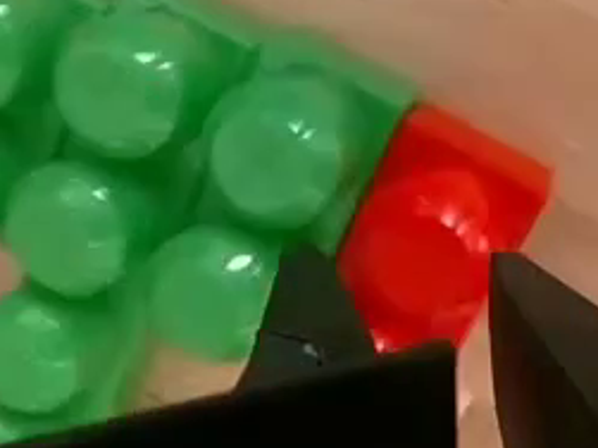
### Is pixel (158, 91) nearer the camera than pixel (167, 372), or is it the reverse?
pixel (158, 91)

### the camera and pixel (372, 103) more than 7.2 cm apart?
yes

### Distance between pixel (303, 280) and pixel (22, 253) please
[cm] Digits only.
8.1

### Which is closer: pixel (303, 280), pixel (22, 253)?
pixel (303, 280)

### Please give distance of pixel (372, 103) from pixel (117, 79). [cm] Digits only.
4.6

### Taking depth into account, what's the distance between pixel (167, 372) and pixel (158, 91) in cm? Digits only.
8.8

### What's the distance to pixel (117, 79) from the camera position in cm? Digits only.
14.2

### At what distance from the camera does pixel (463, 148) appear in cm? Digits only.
14.2

